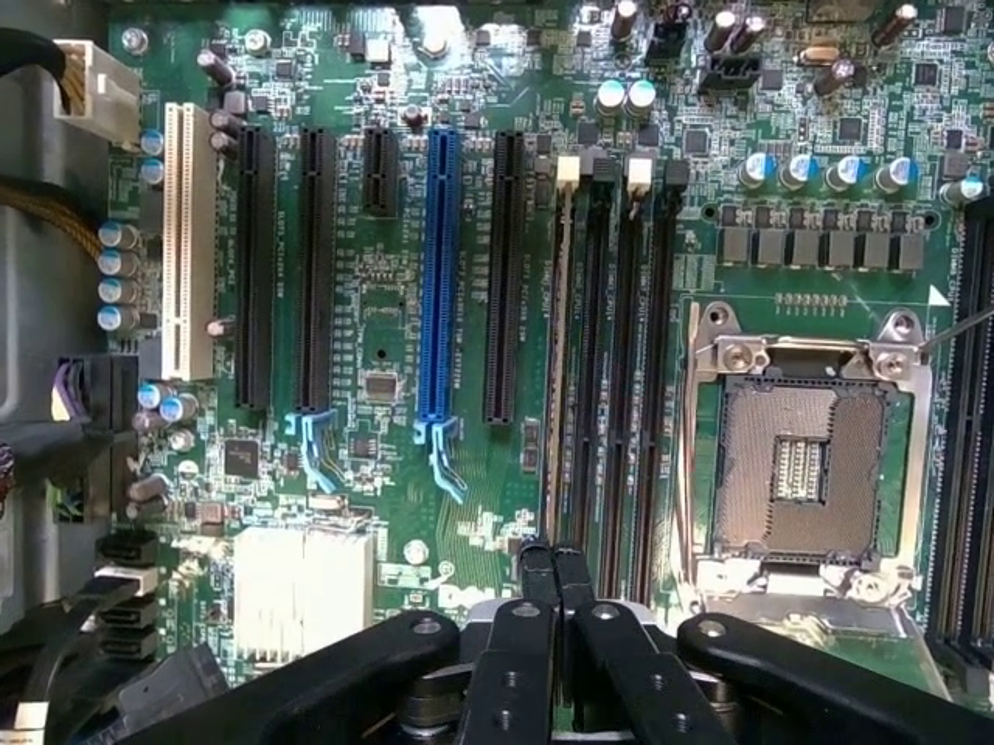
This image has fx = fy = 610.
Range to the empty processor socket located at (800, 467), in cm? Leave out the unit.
19
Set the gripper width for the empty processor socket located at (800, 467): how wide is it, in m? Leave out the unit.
0.05
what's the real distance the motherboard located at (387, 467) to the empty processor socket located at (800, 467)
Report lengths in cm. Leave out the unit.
13
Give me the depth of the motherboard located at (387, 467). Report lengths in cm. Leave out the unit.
20
